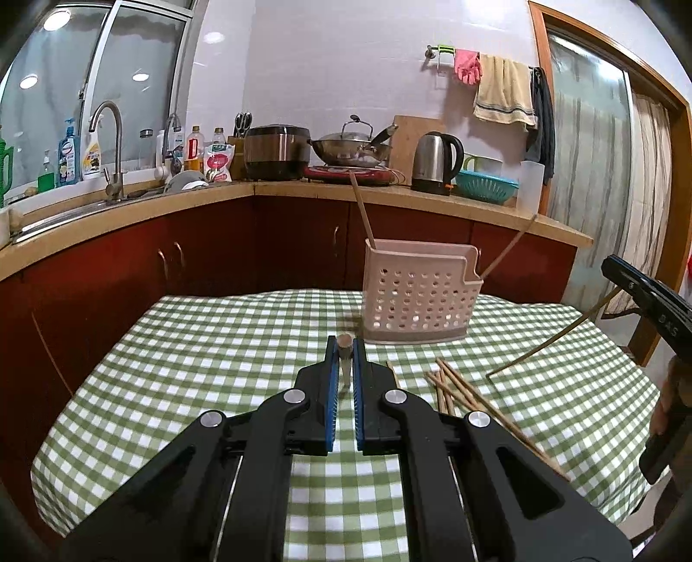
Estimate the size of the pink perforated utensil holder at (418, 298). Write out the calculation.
Physical size ~ 15.9 cm
Edges: (419, 342), (425, 242)
Apparent size = sqrt((425 - 419)**2 + (342 - 242)**2) = 100 px
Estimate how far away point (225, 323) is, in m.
0.42
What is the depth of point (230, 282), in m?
0.85
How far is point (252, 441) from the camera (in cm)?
5.3
